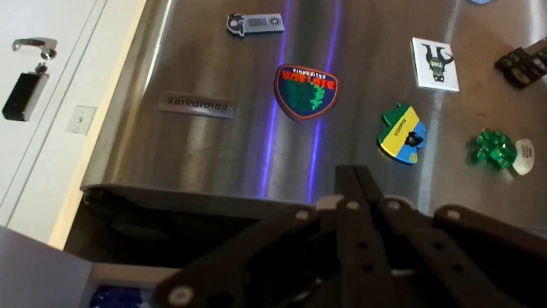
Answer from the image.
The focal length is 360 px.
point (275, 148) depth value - 37.7 cm
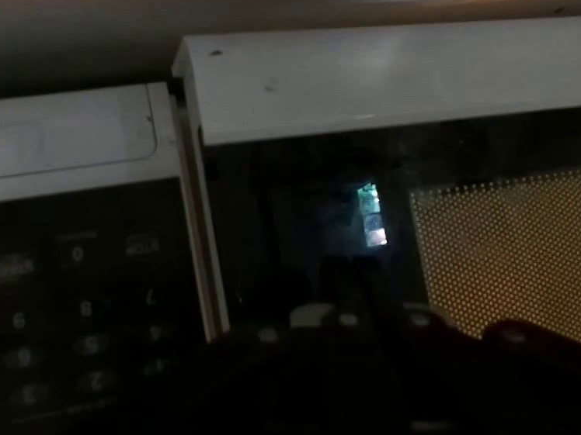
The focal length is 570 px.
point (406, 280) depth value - 22.3 cm
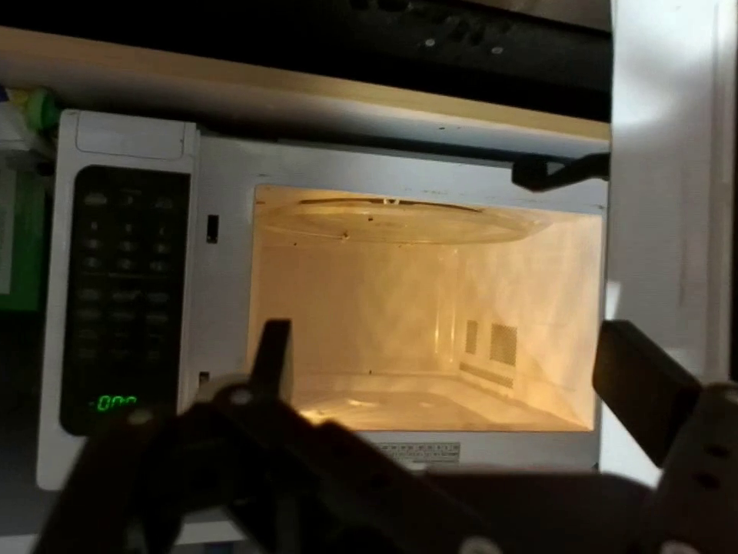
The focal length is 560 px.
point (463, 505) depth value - 7.9 cm
